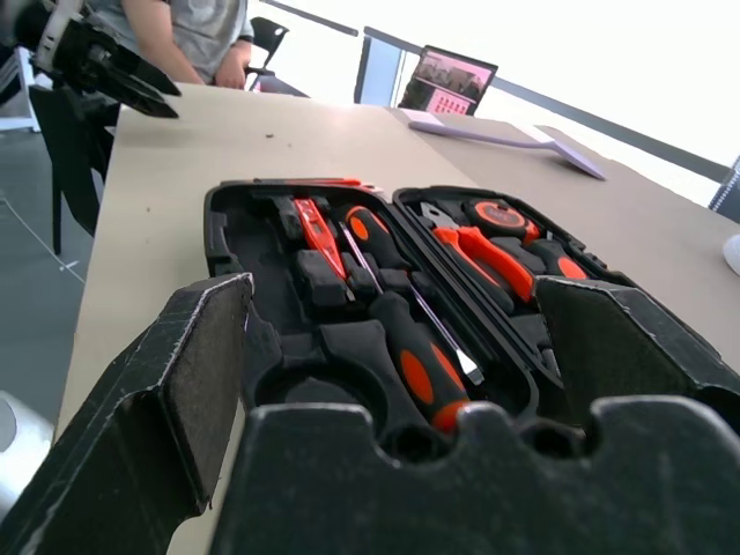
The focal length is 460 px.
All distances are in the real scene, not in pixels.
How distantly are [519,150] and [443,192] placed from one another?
37.8 cm

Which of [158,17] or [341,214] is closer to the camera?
[341,214]

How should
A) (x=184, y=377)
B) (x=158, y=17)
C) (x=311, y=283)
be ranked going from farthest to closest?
(x=158, y=17)
(x=311, y=283)
(x=184, y=377)

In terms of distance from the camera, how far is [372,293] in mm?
273

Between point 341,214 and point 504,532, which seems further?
point 341,214

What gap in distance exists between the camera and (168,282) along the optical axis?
278mm

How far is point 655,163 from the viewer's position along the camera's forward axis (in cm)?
92.6

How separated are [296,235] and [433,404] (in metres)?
0.164

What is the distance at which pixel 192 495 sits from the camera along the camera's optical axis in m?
0.067

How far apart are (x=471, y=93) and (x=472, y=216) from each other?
806mm

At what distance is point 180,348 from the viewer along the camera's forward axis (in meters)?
0.064

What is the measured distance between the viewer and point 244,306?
100 mm

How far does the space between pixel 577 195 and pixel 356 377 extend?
0.506m

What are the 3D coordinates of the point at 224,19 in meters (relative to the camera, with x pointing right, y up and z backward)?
(-0.377, 0.678, -1.213)

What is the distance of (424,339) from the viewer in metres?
0.234

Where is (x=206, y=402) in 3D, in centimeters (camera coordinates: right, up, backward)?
(-2.5, -2.0, -7.0)

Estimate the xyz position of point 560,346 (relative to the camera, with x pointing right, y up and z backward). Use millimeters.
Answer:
(39, -15, -92)

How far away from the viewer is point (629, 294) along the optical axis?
0.246 feet

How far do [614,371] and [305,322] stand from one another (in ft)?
0.652

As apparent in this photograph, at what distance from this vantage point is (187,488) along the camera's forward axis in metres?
0.067

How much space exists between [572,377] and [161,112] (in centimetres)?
49.9

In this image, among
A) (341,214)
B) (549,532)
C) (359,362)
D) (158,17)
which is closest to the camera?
(549,532)

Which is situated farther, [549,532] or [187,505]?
[187,505]
